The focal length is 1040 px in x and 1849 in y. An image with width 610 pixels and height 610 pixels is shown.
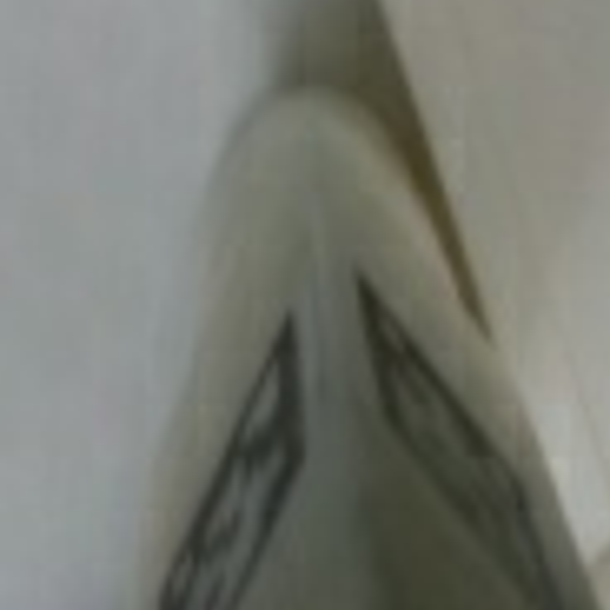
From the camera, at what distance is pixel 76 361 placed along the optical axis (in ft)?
0.47

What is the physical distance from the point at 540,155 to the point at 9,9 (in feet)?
0.22

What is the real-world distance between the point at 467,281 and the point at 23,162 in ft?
0.19

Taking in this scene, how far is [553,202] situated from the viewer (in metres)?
0.12

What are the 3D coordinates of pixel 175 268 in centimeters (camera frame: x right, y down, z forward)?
(-1.7, -0.3, 14.1)

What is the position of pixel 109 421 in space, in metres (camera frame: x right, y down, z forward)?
(-0.027, 0.009, 0.145)

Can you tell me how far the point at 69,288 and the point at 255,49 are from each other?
0.03 metres

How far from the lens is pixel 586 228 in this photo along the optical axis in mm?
118

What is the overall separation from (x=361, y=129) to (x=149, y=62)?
0.03 metres

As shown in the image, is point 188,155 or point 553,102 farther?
point 188,155

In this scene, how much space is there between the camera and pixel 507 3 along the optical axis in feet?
0.37

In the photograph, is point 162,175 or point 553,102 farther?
point 162,175

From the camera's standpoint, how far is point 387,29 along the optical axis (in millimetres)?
137

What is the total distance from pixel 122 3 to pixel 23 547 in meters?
0.04

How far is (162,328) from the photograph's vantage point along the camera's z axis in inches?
5.63

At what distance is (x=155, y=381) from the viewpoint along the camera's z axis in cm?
14.4

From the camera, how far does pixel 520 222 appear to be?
117 mm

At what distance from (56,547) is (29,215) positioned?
0.03 m

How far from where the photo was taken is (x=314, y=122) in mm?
137

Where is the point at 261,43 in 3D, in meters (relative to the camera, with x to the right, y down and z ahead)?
(-0.006, -0.019, 0.137)
